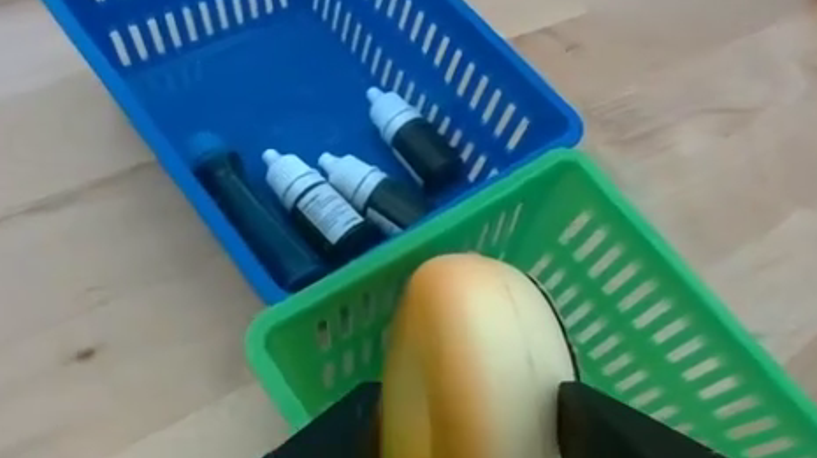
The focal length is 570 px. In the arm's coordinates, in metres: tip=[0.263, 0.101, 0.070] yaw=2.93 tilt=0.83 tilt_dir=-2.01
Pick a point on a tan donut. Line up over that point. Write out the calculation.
Tan donut: at (478, 365)
Where the gripper would land: (468, 402)
Offset right in the picture: about 0.000 m
Offset up in the picture: about 0.005 m
Picture right, in the arm's axes = (cos(yaw), sin(yaw)) = (cos(2.93), sin(2.93)) = (-0.978, 0.210)
Picture up, in the arm's axes = (-sin(yaw), cos(yaw)) = (-0.210, -0.978)
Move = offset right * picture right + offset up * picture up = 0.000 * (-0.978, 0.210) + 0.005 * (-0.210, -0.978) = (-0.001, -0.005) m
Goal = tip + move = (0.263, 0.101) + (-0.001, -0.005) = (0.262, 0.096) m
Length of the move = sqrt((-0.001)^2 + (-0.005)^2) = 0.005 m
Already lined up (within 0.02 m)? 0.005 < 0.02, so yes
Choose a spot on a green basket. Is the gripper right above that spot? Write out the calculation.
Green basket: at (670, 357)
Where the gripper would land: (468, 402)
Offset right in the picture: about 0.065 m
Offset up in the picture: about 0.022 m
Picture right, in the arm's axes = (cos(yaw), sin(yaw)) = (cos(2.93), sin(2.93)) = (-0.978, 0.210)
Picture up, in the arm's axes = (-sin(yaw), cos(yaw)) = (-0.210, -0.978)
Move = offset right * picture right + offset up * picture up = 0.065 * (-0.978, 0.210) + 0.022 * (-0.210, -0.978) = (-0.068, -0.008) m
Goal = tip + move = (0.263, 0.101) + (-0.068, -0.008) = (0.195, 0.093) m
Length of the move = sqrt((-0.068)^2 + (-0.008)^2) = 0.068 m
Lined up (within 0.02 m)? 0.068 >= 0.02, so no
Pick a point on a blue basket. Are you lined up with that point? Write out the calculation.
Blue basket: at (248, 60)
Where the gripper would land: (468, 402)
Offset right in the picture: about -0.063 m
Offset up in the picture: about 0.161 m
Picture right, in the arm's axes = (cos(yaw), sin(yaw)) = (cos(2.93), sin(2.93)) = (-0.978, 0.210)
Picture up, in the arm's axes = (-sin(yaw), cos(yaw)) = (-0.210, -0.978)
Move = offset right * picture right + offset up * picture up = -0.063 * (-0.978, 0.210) + 0.161 * (-0.210, -0.978) = (0.028, -0.171) m
Goal = tip + move = (0.263, 0.101) + (0.028, -0.171) = (0.291, -0.070) m
Length of the move = sqrt(0.028^2 + (-0.171)^2) = 0.173 m
Lined up (within 0.02 m)? 0.173 >= 0.02, so no
